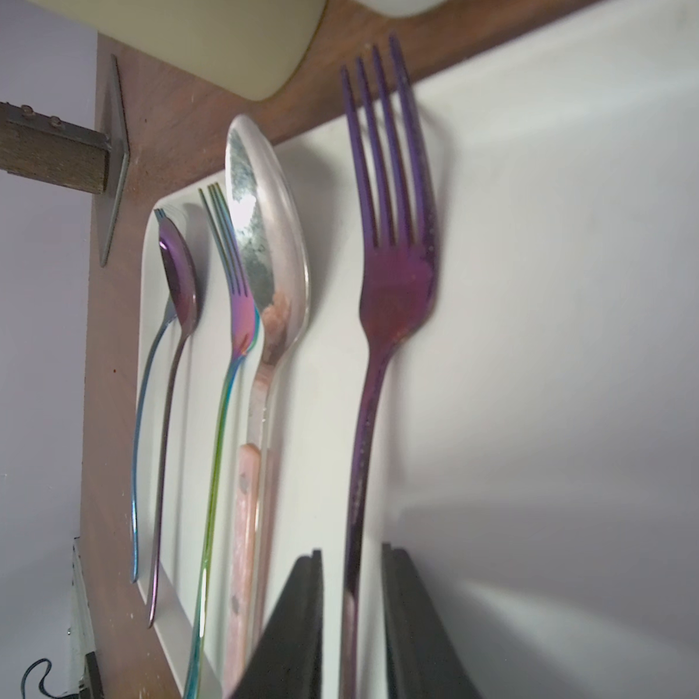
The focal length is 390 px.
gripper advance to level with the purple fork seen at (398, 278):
2.5 centimeters
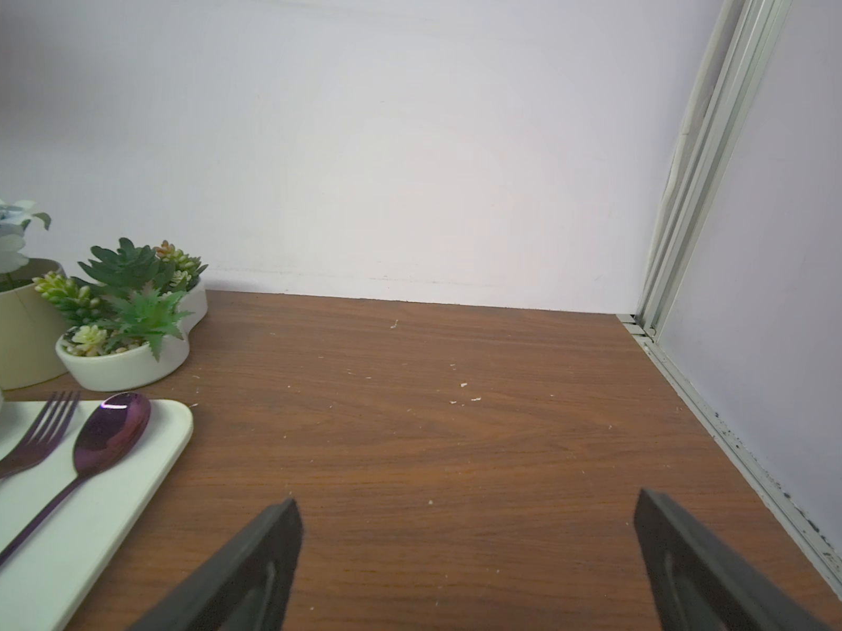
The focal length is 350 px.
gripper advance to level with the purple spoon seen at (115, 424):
12.4 centimeters
